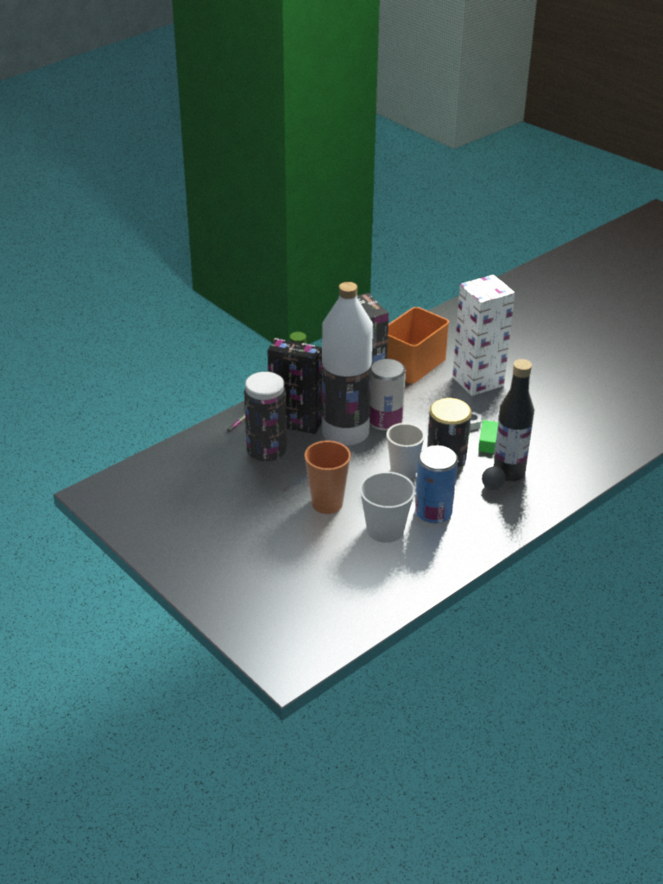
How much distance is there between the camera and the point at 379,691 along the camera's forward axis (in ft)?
9.028

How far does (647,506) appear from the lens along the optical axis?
127.96 inches

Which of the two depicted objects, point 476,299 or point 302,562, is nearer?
point 302,562

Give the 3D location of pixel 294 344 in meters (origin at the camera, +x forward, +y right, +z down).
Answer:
(2.215, -0.066, -0.176)

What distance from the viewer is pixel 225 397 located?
361.6cm

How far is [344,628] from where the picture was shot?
190.4 cm

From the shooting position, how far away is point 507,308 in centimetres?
229.3

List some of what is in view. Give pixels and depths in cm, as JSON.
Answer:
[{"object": "bottle", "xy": [515, 425], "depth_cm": 210.6}, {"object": "cup", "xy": [405, 448], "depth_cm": 212.6}]

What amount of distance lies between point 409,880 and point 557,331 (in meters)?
1.139

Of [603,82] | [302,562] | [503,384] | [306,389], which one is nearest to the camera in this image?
[302,562]

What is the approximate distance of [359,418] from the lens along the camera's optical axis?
2.230 m

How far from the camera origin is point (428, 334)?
8.151ft

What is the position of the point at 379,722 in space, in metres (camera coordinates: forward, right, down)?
(2.683, 0.104, 0.610)

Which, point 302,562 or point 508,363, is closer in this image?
point 302,562

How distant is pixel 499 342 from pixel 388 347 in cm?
21.7

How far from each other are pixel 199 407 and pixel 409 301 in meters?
0.865

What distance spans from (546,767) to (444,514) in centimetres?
80.6

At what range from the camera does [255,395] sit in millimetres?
2130
